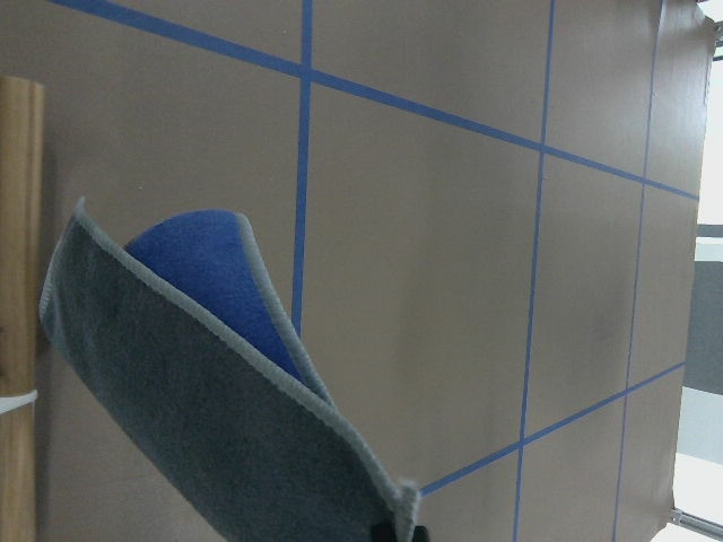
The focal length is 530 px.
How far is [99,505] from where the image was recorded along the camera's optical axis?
0.33 meters

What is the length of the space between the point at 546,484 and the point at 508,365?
0.24 meters

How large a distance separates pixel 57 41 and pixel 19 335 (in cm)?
18.0

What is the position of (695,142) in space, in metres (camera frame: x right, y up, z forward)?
(0.754, 0.297, 1.184)

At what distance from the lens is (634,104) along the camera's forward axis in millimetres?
902

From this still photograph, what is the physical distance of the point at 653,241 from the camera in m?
1.04

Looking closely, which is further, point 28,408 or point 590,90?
point 590,90

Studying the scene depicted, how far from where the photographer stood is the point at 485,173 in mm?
599

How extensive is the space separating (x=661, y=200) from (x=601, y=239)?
30.2 cm

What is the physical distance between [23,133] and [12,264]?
5.0 cm

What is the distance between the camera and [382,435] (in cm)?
51.3

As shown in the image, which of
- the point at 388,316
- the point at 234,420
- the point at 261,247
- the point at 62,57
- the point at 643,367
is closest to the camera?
the point at 234,420

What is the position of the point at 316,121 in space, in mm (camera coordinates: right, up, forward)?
(-36, 123, 424)

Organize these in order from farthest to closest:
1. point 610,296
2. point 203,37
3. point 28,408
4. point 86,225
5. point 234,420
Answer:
point 610,296 > point 203,37 > point 86,225 > point 28,408 > point 234,420

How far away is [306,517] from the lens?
0.17m

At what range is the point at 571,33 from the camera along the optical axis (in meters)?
0.72

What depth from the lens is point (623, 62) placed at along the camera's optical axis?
0.85 meters

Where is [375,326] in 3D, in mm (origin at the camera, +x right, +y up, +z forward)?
(13, -50, 493)

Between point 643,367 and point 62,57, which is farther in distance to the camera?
point 643,367

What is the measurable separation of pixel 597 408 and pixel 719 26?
99.2 centimetres

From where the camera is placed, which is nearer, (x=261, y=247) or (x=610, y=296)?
(x=261, y=247)

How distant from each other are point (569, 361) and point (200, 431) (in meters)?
0.72

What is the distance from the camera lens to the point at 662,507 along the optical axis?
1.24 m
